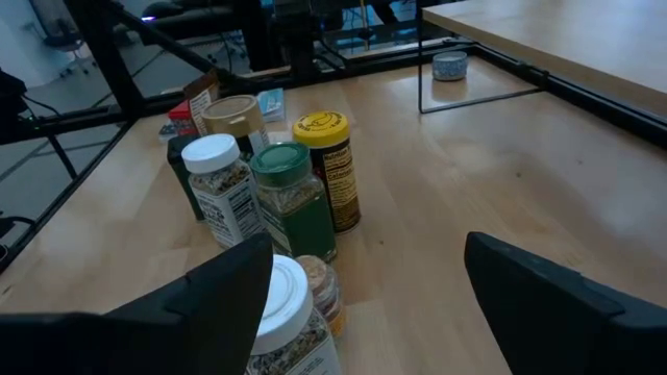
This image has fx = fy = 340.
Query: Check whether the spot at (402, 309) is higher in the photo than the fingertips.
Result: No.
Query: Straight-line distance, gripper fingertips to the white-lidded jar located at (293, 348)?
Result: About 6.9 cm.
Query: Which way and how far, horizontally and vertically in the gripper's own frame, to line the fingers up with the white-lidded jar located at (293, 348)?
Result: 2.9 cm left, 6.0 cm down.
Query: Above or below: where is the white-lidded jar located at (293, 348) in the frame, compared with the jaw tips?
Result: Below.
